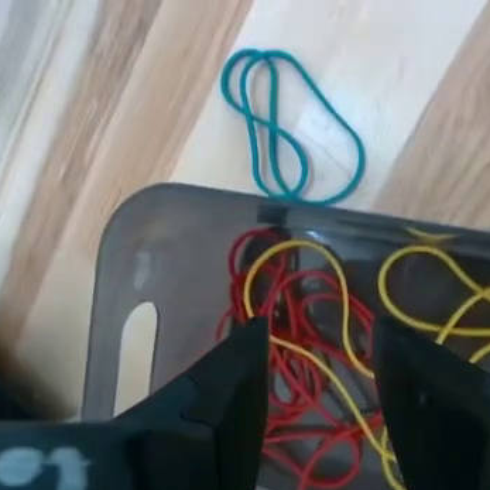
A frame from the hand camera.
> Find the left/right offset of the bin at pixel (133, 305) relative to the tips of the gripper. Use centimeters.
Left by 8.5 centimeters
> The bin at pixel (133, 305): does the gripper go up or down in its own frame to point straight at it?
Down
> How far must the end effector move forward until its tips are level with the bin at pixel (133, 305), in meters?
~0.109 meters
